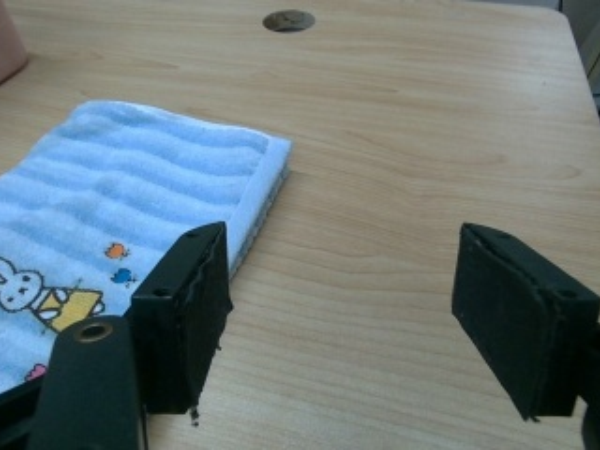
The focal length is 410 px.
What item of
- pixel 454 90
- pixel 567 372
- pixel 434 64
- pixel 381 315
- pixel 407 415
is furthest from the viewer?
pixel 434 64

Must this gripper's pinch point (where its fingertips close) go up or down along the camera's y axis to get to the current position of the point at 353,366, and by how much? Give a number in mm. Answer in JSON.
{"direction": "down", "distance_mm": 51}

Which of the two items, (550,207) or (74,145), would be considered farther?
(74,145)

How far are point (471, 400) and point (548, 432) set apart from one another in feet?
0.091

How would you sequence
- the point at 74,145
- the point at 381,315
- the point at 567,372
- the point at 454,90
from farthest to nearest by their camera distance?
the point at 454,90 > the point at 74,145 > the point at 381,315 > the point at 567,372

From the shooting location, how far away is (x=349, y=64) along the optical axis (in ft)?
1.060

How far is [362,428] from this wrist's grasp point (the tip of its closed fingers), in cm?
8.0

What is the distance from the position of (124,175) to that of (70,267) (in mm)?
60

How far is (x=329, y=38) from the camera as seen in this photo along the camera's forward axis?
353mm

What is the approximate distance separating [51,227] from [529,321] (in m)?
0.204

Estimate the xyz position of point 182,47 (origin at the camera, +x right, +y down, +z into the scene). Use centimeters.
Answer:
(-10.1, -15.3, 35.2)

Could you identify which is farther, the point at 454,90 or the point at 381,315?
the point at 454,90

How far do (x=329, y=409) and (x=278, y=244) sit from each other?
8.3 cm

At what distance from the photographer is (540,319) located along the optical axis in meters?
0.069

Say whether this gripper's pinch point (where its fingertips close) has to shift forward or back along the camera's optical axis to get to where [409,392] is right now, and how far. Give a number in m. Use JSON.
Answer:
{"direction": "forward", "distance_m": 0.045}

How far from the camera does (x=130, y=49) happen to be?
1.160 ft

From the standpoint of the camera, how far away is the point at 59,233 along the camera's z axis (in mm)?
195

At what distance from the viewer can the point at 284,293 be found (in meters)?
0.188

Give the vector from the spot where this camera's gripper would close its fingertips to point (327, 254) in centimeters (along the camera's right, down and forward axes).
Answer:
(0.3, 0.8, 9.0)

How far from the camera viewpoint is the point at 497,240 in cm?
8.9

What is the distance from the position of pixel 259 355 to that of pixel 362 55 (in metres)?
0.261

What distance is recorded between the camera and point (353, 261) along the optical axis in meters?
0.199

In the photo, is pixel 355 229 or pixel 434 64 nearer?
pixel 355 229

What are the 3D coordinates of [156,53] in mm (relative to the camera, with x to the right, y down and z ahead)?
(-122, -146, 347)

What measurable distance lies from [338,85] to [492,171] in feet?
0.425

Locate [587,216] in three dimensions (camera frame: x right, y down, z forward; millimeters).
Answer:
(153, -5, 212)

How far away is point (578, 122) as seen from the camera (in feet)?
0.868
